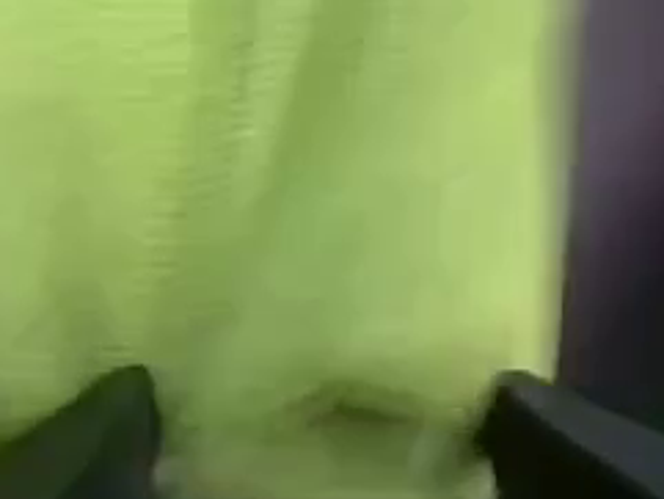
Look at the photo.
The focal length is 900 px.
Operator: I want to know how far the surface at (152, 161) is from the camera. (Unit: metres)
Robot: The depth of the surface at (152, 161) is 0.107 meters.
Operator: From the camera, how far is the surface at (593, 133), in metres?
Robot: The picture puts the surface at (593, 133) at a depth of 0.200 meters.
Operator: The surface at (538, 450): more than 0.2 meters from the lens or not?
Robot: No.
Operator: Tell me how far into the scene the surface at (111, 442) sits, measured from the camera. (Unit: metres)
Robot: As far as I can tell, the surface at (111, 442) is 0.081 meters from the camera.
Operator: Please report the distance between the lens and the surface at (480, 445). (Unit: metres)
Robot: The range from the camera to the surface at (480, 445) is 0.111 meters.
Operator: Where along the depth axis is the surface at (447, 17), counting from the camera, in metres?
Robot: The camera sees the surface at (447, 17) at a depth of 0.119 meters.
